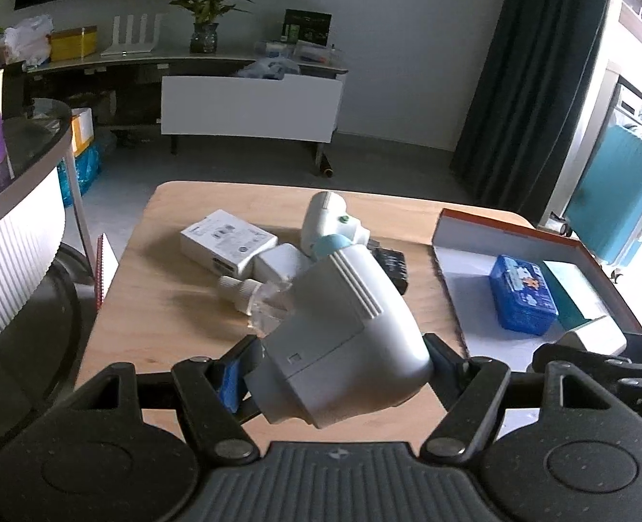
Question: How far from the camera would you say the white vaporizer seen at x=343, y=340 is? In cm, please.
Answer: 11.3 cm

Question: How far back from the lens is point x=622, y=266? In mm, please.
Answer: 1089 mm

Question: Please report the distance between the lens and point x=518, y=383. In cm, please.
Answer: 8.5 cm

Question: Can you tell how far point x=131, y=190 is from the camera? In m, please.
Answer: 1.065 m

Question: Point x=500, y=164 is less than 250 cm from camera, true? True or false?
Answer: true

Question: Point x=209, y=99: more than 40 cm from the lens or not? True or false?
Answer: true

